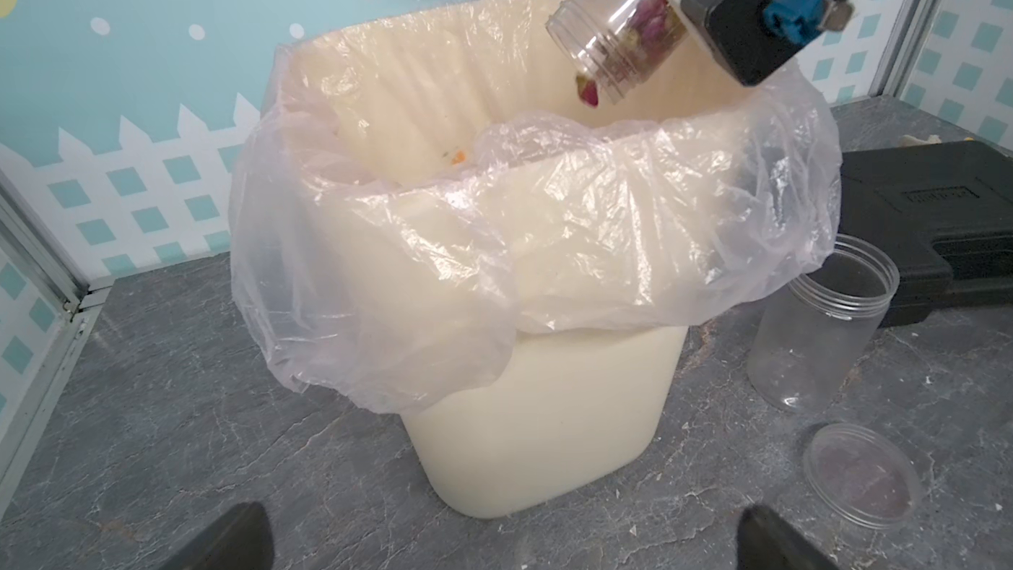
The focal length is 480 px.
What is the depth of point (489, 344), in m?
0.180
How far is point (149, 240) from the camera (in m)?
0.600
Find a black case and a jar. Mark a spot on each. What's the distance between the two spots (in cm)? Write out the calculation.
Black case: at (984, 233), depth: about 41.7 cm
Jar: at (820, 321), depth: about 32.0 cm
Offset in the image plane: about 21.5 cm
Depth offset = 41.7 - 32.0 = 9.7 cm
Straight-line distance = sqrt(offset in the image plane^2 + depth offset^2) = sqrt(21.5^2 + 9.7^2) = 23.6 cm
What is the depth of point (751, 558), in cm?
8.8
